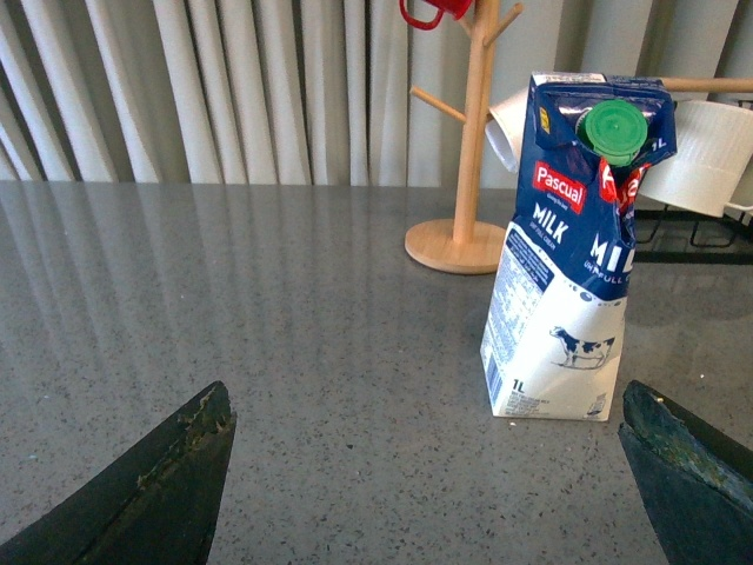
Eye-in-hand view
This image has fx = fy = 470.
The remaining forward travel before the fingers are even with the milk is 14.2 cm.
To reach the milk, the hand has to go right.
